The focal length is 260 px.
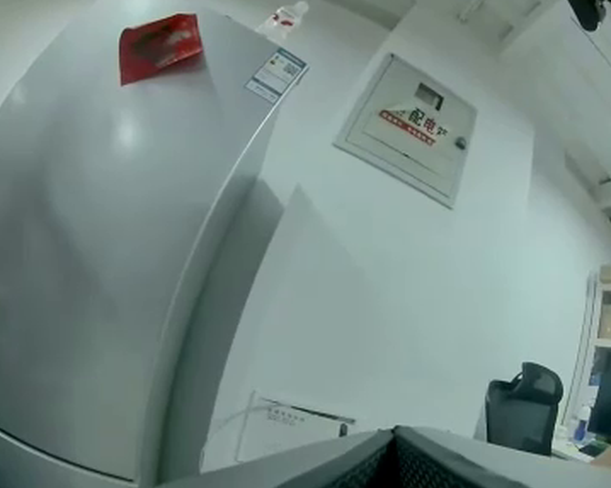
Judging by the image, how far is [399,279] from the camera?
75.0cm

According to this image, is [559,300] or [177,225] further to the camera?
[559,300]

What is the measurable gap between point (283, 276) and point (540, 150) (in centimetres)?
188.2

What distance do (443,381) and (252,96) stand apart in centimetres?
92.8

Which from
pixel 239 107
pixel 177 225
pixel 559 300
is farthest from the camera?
pixel 559 300

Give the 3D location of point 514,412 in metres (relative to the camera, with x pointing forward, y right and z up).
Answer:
(0.634, 0.788, -0.659)

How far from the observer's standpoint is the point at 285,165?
1030 millimetres

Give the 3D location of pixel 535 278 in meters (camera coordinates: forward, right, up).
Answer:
(1.036, 1.248, -0.138)

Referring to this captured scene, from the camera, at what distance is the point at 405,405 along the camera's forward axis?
25.81 inches

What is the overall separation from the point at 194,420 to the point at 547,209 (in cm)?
211.2

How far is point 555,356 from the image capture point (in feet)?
3.070

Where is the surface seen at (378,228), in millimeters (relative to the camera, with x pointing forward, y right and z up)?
(784, 221, 52)

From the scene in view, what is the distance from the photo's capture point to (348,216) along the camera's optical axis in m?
0.786

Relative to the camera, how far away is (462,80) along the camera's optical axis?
1002mm

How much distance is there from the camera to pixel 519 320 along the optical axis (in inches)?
37.90

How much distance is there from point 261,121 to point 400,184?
52.7cm

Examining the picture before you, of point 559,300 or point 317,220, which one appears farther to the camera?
point 559,300

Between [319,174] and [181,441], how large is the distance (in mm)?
987

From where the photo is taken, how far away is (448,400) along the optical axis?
2.174 feet

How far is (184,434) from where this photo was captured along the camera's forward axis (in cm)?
74.9

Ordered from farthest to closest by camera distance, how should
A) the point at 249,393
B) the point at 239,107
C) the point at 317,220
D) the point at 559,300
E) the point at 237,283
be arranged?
the point at 559,300
the point at 237,283
the point at 317,220
the point at 249,393
the point at 239,107

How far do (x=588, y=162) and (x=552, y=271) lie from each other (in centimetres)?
118.8
